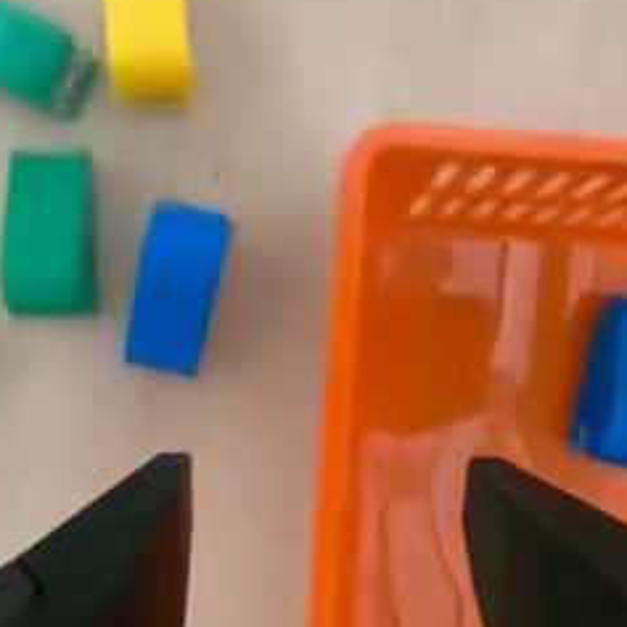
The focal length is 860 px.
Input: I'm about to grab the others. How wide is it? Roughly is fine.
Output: ~0.02 metres
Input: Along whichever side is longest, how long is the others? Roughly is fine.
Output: ~0.04 metres
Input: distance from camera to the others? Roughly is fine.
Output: ~0.19 metres
